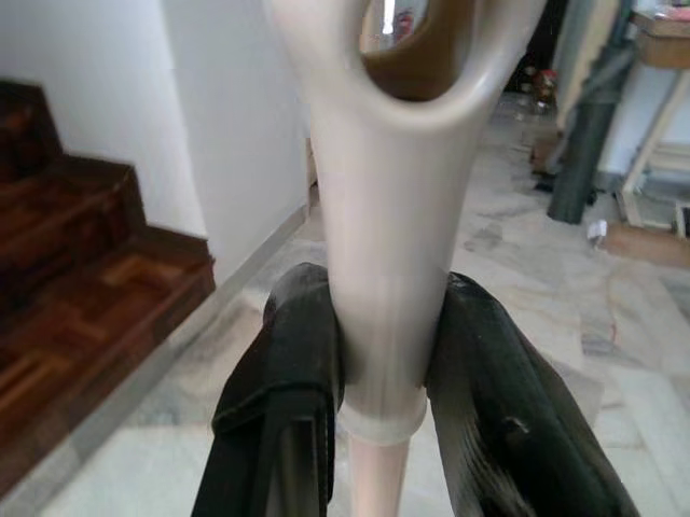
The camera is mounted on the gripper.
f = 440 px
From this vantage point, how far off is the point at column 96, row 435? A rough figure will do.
0.85 m

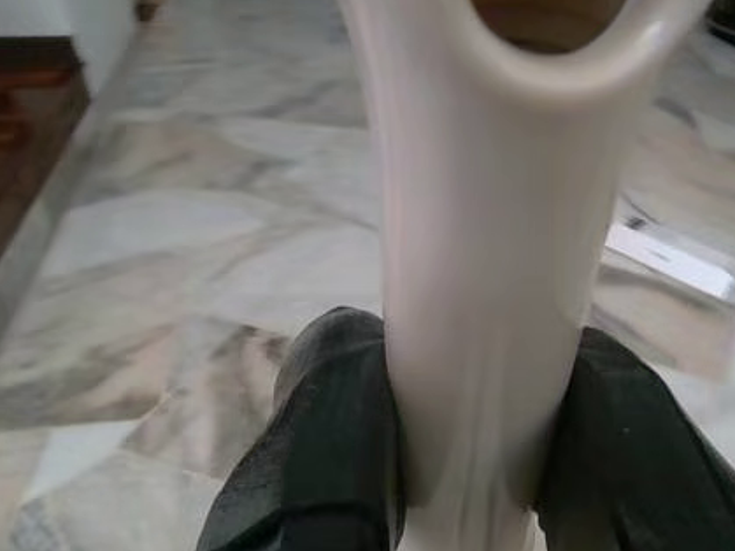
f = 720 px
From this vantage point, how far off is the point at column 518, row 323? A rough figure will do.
0.07 m

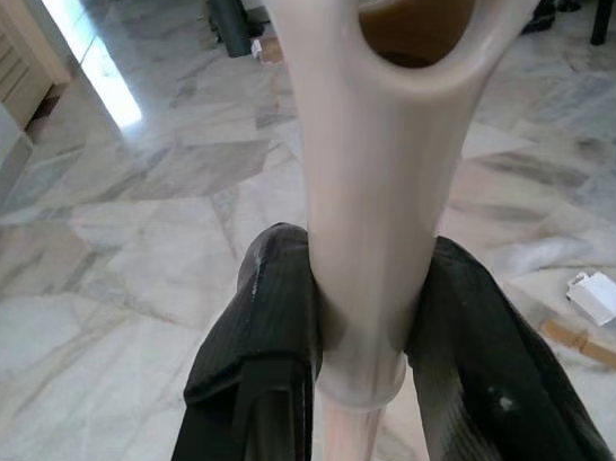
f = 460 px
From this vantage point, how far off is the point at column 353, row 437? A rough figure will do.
0.13 m

